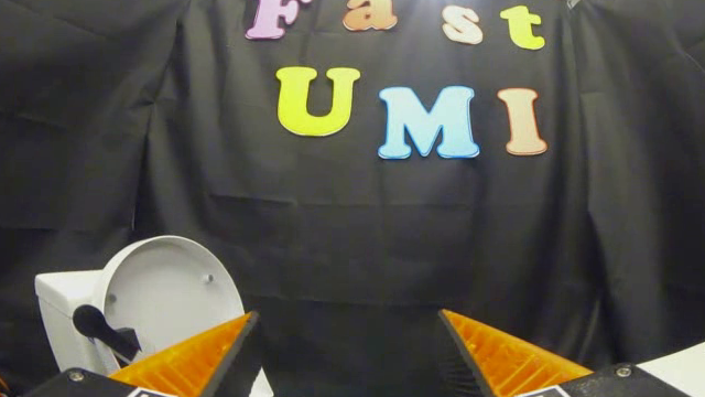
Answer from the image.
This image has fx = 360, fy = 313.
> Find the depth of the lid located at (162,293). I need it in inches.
Close to 18.7 inches.
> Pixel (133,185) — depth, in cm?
Somewhere near 112.8 centimetres.
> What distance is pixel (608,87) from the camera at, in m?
0.958 metres from the camera.
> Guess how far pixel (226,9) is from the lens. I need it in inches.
It's 53.1 inches away.
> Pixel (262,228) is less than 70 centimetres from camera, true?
No
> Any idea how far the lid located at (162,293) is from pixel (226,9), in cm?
~146.3 centimetres
